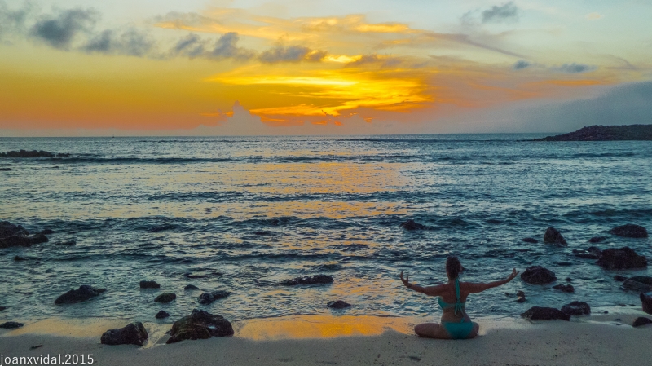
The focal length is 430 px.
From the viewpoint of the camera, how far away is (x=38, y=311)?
870 cm

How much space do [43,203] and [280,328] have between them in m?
21.5

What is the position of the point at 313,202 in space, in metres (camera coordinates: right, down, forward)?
(-0.69, 1.06, 23.59)

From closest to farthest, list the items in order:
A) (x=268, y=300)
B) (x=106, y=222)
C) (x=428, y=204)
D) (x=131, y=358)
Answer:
(x=131, y=358) < (x=268, y=300) < (x=106, y=222) < (x=428, y=204)

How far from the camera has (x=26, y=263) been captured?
12367 mm

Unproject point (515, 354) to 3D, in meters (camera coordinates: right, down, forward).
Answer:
(2.81, 2.55, 6.44)

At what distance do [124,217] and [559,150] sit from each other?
71476 mm

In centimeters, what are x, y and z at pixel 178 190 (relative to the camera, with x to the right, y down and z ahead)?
(-970, 48, 2848)

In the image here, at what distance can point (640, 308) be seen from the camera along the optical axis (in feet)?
28.0

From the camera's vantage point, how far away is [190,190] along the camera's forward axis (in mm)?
28516

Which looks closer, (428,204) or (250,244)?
(250,244)

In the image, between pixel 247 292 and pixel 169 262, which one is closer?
pixel 247 292

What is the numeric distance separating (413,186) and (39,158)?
56.8 meters

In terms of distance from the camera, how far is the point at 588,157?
2194 inches

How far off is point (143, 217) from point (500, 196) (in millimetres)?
19393

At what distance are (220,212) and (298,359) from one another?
1504 centimetres

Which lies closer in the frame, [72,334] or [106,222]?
[72,334]

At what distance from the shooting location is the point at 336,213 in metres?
20.5

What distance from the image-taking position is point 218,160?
58375 mm

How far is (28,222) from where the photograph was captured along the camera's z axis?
1855cm

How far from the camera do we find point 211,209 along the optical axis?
21.6 metres

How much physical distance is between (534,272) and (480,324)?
3.57 metres

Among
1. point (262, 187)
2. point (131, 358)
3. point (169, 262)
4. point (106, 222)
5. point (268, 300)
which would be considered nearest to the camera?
point (131, 358)
